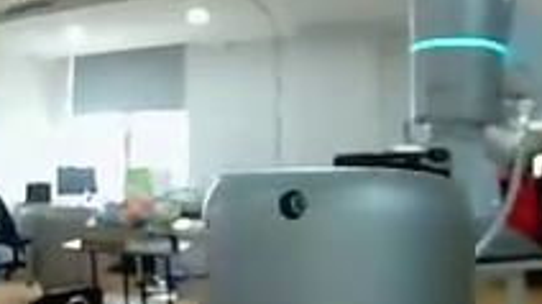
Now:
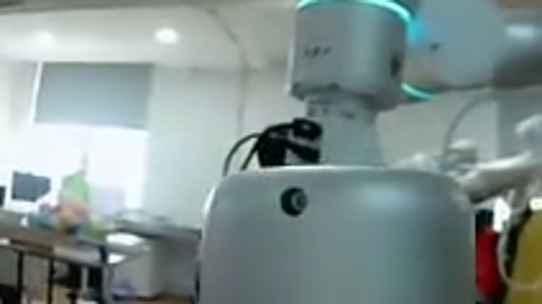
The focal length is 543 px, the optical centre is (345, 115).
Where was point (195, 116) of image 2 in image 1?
[233, 89]
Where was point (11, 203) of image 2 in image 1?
[58, 198]
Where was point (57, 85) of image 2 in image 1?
[92, 76]
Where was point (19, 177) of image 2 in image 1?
[63, 172]
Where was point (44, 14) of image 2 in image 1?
[74, 10]
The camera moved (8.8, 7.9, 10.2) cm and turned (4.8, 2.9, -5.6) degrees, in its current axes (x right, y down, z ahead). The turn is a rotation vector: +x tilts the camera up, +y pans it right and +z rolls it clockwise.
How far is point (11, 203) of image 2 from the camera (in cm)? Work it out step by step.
In image 1: (58, 198)
Lens distortion: too large to triangulate
Estimated depth ≈ 482.9 cm
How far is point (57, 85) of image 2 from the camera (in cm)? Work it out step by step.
In image 1: (92, 76)
Lens distortion: too large to triangulate
Estimated depth ≈ 508.7 cm
